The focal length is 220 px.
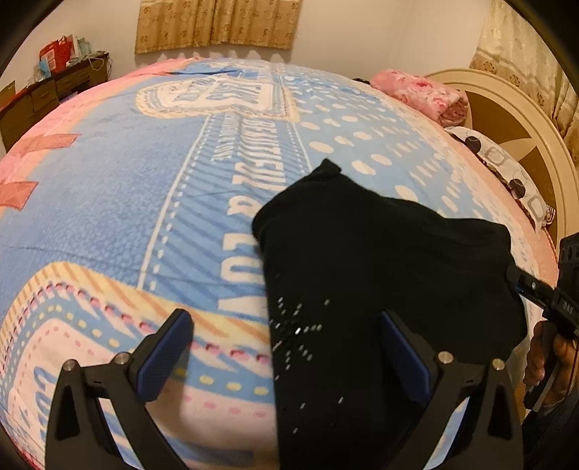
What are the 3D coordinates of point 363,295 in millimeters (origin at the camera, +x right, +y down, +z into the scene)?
(43, 26, 112)

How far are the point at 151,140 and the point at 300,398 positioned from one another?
28.4 cm

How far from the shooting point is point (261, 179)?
0.189 metres

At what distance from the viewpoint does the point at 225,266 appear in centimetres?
13.2

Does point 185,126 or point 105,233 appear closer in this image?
point 105,233

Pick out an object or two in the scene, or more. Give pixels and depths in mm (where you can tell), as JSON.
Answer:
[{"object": "black pants", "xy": [366, 274], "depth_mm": 121}, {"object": "pink floral folded blanket", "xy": [423, 94], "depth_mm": 781}, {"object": "cream headboard", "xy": [513, 119]}, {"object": "dark dresser", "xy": [47, 97]}, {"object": "patterned pillow", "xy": [507, 169]}]

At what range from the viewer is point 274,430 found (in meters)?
0.085

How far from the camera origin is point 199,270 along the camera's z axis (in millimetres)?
128

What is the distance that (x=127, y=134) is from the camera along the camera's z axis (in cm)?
21.1

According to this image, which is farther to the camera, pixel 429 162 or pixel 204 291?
pixel 429 162

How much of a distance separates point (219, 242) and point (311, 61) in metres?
2.293

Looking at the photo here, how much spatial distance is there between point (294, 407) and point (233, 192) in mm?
152

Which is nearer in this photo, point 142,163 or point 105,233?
point 105,233

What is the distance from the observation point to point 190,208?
0.154m

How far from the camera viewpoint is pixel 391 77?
89.7 centimetres

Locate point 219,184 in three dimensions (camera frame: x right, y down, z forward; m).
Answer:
(-0.053, -0.052, 0.174)

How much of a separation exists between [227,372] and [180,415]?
0.120 ft

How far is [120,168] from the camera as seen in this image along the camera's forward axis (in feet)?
0.560
